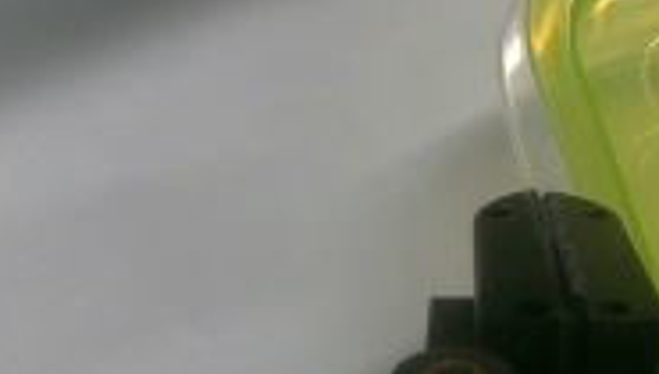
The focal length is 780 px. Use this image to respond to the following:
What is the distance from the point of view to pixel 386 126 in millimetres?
153

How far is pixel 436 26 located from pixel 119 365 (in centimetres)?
8.7

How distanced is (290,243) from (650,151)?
7.1 centimetres

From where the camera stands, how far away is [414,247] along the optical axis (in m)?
0.148

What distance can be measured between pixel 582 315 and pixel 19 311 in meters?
0.104

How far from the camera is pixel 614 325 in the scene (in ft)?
0.252

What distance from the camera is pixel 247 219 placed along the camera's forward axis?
0.490 ft

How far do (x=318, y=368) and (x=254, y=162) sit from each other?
0.132 ft

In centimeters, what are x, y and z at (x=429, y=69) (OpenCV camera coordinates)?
(2.0, -2.3, 15.5)

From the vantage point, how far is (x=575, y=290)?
0.084 meters

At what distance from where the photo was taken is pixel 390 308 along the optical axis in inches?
5.76

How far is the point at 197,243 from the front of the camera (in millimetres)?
148

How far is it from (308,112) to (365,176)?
0.016 meters

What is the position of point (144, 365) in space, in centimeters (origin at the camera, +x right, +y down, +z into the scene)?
(-3.2, 3.2, 14.4)

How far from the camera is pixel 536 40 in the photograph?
0.489ft

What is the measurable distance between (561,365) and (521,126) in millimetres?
80

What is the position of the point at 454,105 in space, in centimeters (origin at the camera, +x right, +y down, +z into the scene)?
(2.5, -1.6, 15.4)

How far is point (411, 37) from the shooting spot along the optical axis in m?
0.156
